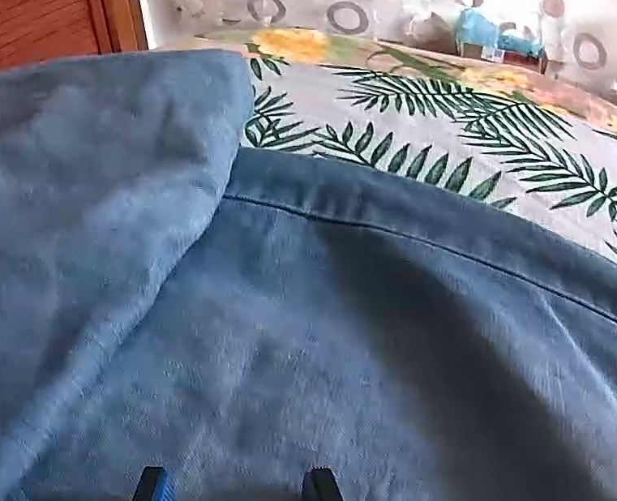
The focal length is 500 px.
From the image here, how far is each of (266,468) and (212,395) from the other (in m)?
0.028

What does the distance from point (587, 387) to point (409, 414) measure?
5.6cm

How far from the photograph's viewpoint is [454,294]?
159mm

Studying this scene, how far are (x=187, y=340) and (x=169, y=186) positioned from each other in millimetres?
57

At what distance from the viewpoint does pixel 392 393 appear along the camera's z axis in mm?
138

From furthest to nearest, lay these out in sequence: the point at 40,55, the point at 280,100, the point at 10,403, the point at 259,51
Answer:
the point at 259,51, the point at 40,55, the point at 280,100, the point at 10,403

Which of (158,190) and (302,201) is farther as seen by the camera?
(302,201)

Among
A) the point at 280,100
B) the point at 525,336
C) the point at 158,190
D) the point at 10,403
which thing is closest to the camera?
the point at 10,403

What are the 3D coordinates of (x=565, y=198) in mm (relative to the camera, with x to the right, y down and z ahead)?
(135, -33, 239)

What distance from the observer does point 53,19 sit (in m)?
0.931

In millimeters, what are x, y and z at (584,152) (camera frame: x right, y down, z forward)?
(178, -71, 284)

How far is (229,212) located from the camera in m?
0.195

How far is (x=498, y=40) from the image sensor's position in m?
1.585

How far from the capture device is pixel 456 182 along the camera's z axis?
239 millimetres

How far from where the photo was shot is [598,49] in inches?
59.56

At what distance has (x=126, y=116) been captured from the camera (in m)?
0.185

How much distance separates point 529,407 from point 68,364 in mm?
131

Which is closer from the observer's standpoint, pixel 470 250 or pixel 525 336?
pixel 525 336

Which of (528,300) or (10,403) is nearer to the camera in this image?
(10,403)

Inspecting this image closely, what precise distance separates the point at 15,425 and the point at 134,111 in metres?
0.128

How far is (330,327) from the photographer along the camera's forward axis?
156mm

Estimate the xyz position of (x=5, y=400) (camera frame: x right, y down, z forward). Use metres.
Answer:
(-0.082, 0.038, 0.112)

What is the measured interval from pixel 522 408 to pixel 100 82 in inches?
7.78
